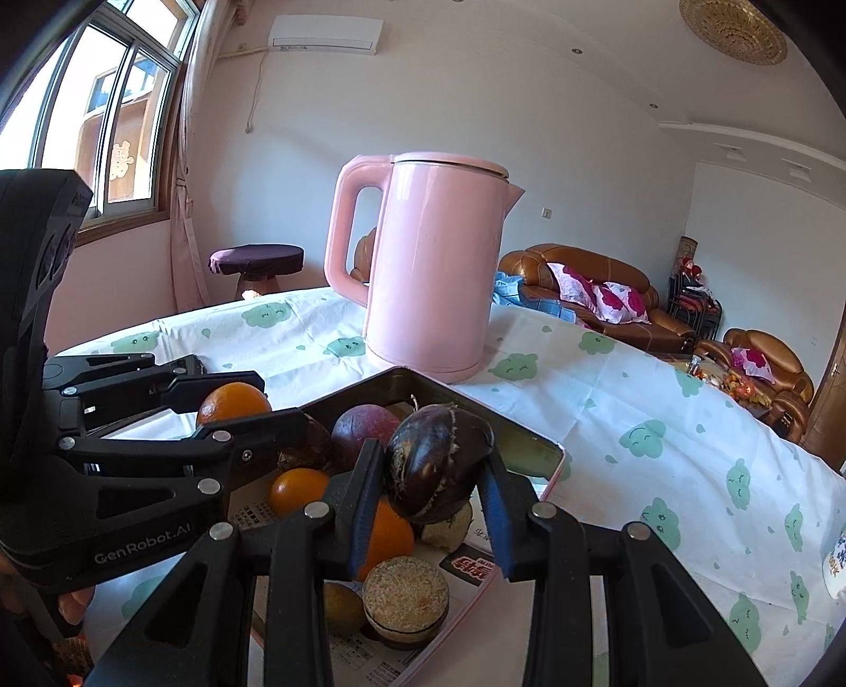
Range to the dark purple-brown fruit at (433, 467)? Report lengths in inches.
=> Approximately 3.8 in
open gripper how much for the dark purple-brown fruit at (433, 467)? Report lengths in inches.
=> Approximately 1.3 in
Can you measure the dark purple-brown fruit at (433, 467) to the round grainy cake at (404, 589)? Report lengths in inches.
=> Approximately 2.5 in
